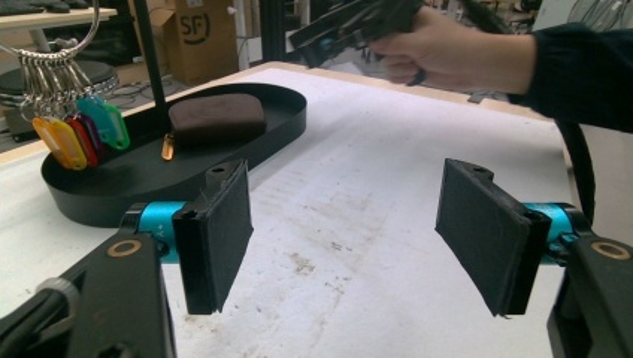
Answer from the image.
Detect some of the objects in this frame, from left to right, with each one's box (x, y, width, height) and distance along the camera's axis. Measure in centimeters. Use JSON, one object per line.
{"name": "colored plastic key tag", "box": [33, 118, 54, 52], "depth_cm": 26.9}
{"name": "black oval tray", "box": [42, 84, 266, 143], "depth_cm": 31.9}
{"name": "colored plastic key tag", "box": [78, 95, 52, 54], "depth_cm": 29.8}
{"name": "cardboard box", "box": [151, 0, 88, 85], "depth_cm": 228.5}
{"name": "dark brown case", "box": [169, 94, 97, 52], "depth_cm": 36.0}

